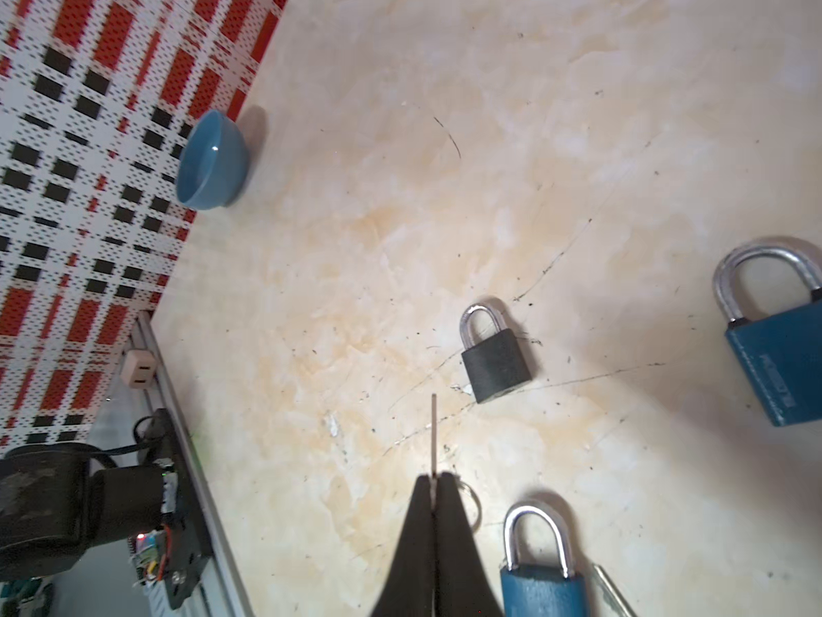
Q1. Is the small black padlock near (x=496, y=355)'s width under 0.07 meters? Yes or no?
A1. yes

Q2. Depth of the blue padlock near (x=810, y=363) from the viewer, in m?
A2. In this image, the depth of the blue padlock near (x=810, y=363) is roughly 0.12 meters.

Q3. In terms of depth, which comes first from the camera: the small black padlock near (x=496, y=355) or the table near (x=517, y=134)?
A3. Comparing how far the small black padlock near (x=496, y=355) and the table near (x=517, y=134) are from the camera, the nearer is the small black padlock.

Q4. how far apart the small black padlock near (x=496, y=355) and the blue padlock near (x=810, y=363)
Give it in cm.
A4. Between the small black padlock near (x=496, y=355) and the blue padlock near (x=810, y=363), the distance is 12 centimeters.

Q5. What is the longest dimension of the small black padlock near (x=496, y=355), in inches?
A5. Along its longest axis, the small black padlock near (x=496, y=355) measures 2 inches.

